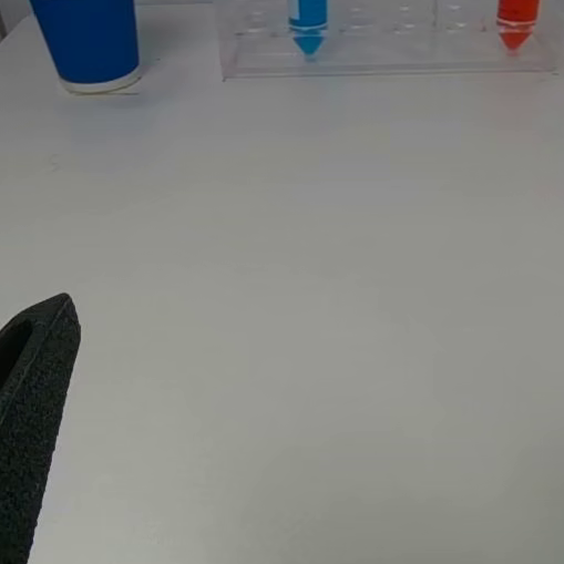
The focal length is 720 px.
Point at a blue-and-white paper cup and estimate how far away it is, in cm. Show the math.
Pixel: (90, 33)
Opposite edges: (37, 19), (134, 9)
Apparent size = sqrt((134 - 37)^2 + (19 - 9)^2) = 98 px
True size: about 6.4 cm
Depth = focal length * true size / apparent size = 720 * 6.4 / 98 = 47.0 cm
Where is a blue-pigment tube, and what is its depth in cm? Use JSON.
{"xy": [301, 9], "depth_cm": 48.6}
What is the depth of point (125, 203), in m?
0.40
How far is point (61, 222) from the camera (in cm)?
38.3
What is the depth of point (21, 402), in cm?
9.6
